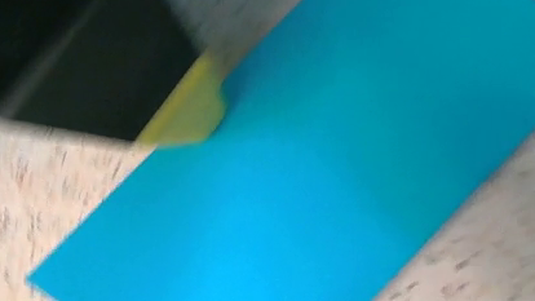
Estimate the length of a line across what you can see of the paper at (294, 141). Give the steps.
Actual span ≈ 9.8 cm
Endpoints: (229, 79), (413, 257)
Span in the image = √((413 - 229)² + (257 - 79)²) = 256 px
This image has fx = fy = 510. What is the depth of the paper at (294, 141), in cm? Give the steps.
Depth = focal length × actual span / span in the image = 510 × 9.8 / 256 = 19.5 cm
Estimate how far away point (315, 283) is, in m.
0.187
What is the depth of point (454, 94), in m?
0.178
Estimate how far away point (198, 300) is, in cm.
19.6
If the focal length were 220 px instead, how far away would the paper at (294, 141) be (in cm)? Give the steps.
Depth = focal length × actual span / span in the image = 220 × 9.8 / 256 = 8.4 cm
